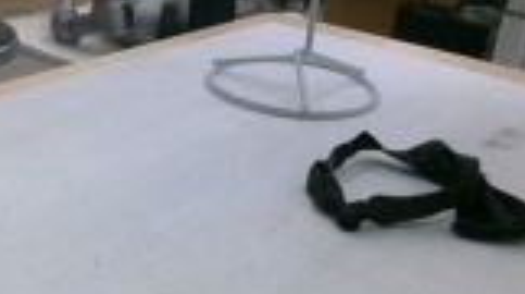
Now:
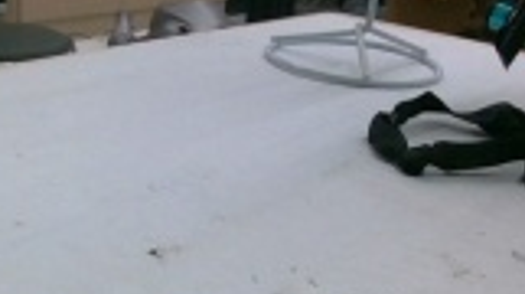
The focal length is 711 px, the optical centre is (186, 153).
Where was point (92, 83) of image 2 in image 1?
[36, 125]
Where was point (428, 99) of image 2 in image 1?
[365, 139]
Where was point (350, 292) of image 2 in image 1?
out of view
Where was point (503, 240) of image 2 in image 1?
out of view
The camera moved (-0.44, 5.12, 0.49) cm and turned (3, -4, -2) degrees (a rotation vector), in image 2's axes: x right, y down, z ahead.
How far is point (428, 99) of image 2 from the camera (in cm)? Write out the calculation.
Match in image 1: (365, 139)
Lens distortion: small
With the camera's turn undone = (365, 139) rotated by (-3, 4, 2) degrees = (419, 184)
Disparity in y = 184 − 99 = 85 px
Pixels from centre = 184 − 153 = 31 px
Depth = (focal length × move down − pixels from centre × move ahead) / disparity = (711 × 5.12 − 31 × 0.49) / 85 = (3640.32 − 15.19) / 85 = 3625.13 / 85 = 42.6 cm
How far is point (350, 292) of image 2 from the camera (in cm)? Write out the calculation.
Match in image 1: out of view, so can't triangulate
Estimated depth ≈ 24.9 cm
